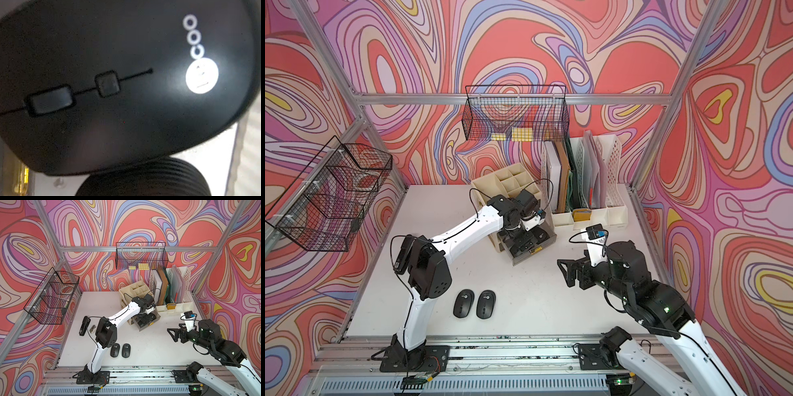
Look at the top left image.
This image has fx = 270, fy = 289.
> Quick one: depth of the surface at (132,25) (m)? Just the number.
0.086
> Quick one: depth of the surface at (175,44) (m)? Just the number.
0.086
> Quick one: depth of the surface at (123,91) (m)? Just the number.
0.088
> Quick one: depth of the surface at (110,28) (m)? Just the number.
0.086
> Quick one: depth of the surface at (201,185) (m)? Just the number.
0.109
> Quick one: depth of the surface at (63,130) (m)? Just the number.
0.091
